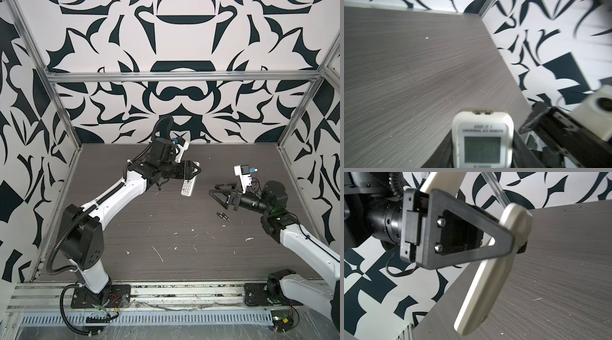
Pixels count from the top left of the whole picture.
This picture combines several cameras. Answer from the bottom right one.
(1) How far into the scene is the remote control seen at 488,283, counting from the camera?
Solution: 155 mm.
(2) is point 525,189 nearer to camera compared to point 519,306
Solution: No.
(3) Let me check the distance from point 520,306 to the remote control seen at 488,283.
Solution: 303 mm.
(4) Where along the depth axis is point 391,326, counting from the camera?
Solution: 741 mm.
(5) Depth of point 588,321 from the viewer?
Solution: 304 mm.
(6) Tell me how far into the scene point 411,199 sits, measured from the camera.
Solution: 150 mm.
(7) Need depth of point 520,306 from the camera.
Solution: 425 mm.
